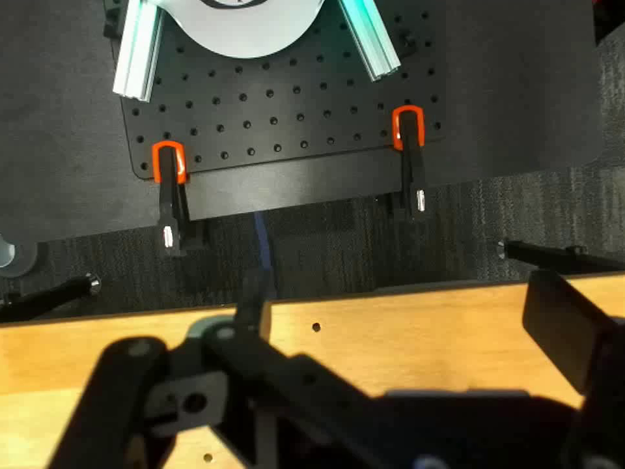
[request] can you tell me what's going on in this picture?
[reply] it's a view down at a black table with a plate clamped to it by two black and orange clamps, with a wooden surface below, dark carpet in the gap, and blurry black gripper parts up close.
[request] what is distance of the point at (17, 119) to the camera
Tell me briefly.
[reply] It's roughly 455mm from the lens.
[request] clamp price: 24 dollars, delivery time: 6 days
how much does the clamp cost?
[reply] the clamp costs 24 dollars.
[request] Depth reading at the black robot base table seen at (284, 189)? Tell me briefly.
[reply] That's 457mm.
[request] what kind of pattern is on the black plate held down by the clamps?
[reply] it has a regular grid of small round holes.
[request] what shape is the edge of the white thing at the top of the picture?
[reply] its visible edge is curved and rounded.
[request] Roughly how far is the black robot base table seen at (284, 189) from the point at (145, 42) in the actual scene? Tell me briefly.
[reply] Roughly 180mm.
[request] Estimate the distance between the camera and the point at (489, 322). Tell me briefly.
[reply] About 477mm.
